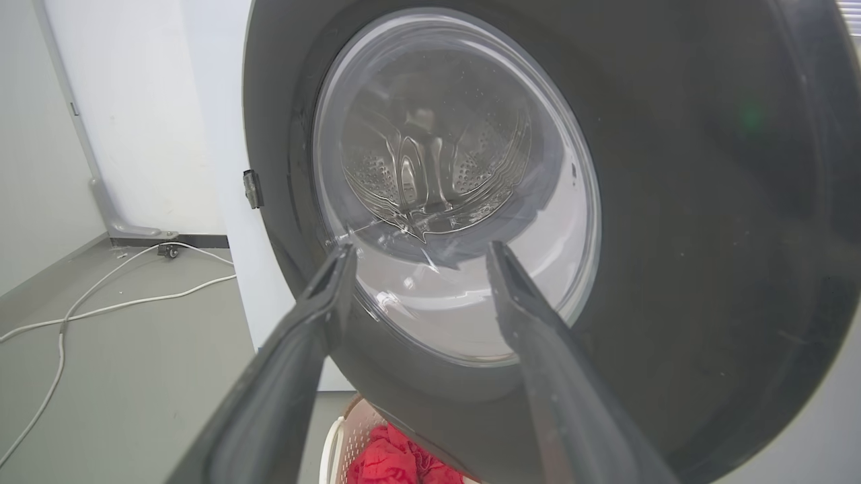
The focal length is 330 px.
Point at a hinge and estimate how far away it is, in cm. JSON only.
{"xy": [249, 177], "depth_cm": 40.8}
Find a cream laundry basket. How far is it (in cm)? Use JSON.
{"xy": [348, 437], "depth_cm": 46.6}
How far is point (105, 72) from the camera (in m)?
0.86
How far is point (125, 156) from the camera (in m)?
0.97
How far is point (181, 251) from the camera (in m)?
1.12
